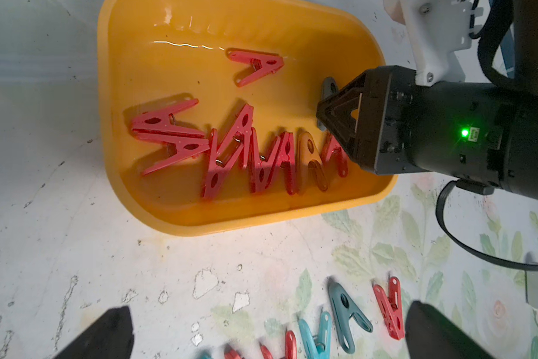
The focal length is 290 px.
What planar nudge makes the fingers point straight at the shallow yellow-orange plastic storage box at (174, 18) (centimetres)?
left by 7.7 / up by 6.4

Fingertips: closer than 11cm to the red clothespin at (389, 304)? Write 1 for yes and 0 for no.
0

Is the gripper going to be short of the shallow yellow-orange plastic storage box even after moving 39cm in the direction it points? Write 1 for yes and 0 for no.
0

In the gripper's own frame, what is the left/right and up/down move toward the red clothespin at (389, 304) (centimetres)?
right by 12.8 / down by 19.6

